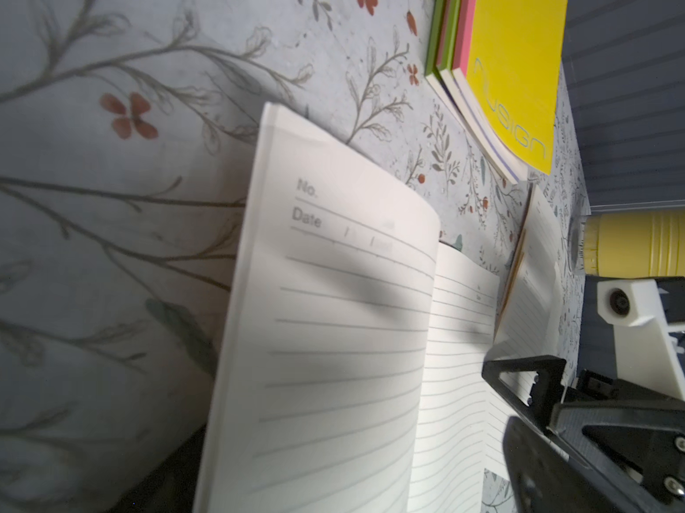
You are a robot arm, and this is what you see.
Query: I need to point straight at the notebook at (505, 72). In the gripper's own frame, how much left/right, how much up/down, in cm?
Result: right by 10.3 centimetres, up by 10.7 centimetres
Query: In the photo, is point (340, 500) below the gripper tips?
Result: yes
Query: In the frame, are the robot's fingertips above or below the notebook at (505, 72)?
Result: below
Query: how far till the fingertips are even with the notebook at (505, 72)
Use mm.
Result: 191 millimetres
